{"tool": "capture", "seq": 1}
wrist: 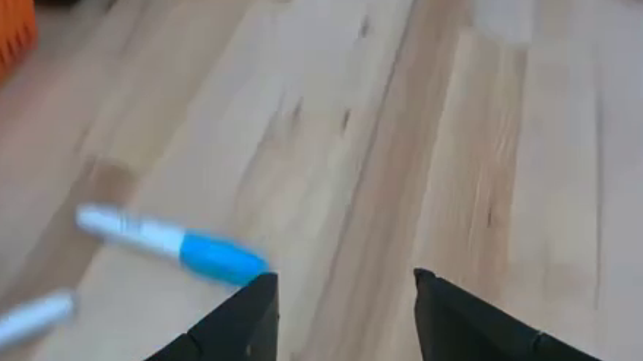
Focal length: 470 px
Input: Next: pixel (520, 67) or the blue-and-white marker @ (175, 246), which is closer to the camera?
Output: the blue-and-white marker @ (175, 246)
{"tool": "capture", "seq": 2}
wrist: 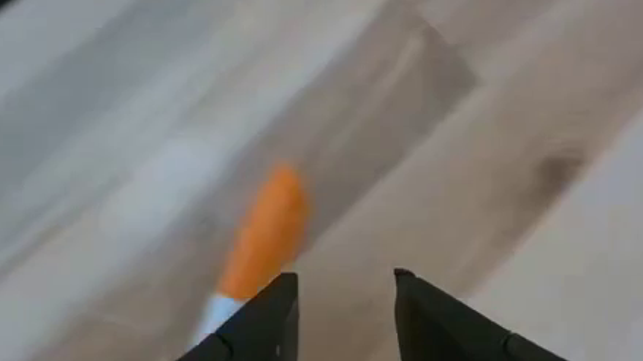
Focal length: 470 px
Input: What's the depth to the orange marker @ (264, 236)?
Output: 13.4 cm
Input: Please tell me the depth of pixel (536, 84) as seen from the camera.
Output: 15.8 cm
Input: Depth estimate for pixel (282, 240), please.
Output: 13.5 cm
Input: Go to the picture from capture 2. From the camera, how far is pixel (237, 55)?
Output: 14.4 cm
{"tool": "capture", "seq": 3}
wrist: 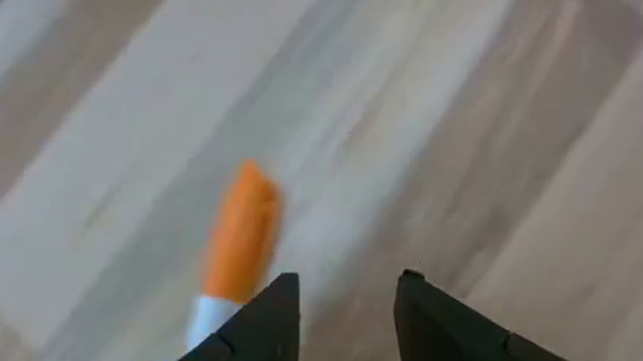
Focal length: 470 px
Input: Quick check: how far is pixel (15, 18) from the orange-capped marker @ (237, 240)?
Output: 11.8 cm
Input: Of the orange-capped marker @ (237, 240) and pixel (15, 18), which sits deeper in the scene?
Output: pixel (15, 18)
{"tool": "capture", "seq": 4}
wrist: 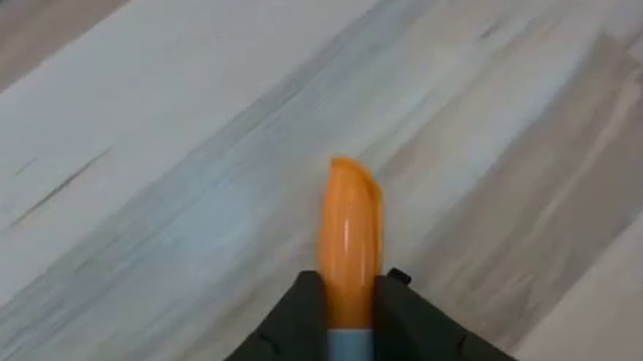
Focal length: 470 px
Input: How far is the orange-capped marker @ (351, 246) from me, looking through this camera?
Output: 10.0 cm
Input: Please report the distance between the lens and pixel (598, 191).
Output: 11.9 cm
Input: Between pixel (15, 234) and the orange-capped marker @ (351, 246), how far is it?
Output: 7.6 cm
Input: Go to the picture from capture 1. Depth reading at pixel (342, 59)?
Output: 28.8 cm
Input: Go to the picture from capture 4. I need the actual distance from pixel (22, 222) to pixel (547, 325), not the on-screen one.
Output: 12.4 cm
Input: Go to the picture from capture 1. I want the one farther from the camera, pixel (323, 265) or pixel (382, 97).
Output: pixel (382, 97)
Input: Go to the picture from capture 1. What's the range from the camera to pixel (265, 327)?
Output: 8.2 cm
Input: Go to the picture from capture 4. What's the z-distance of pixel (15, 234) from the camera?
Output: 10.4 cm
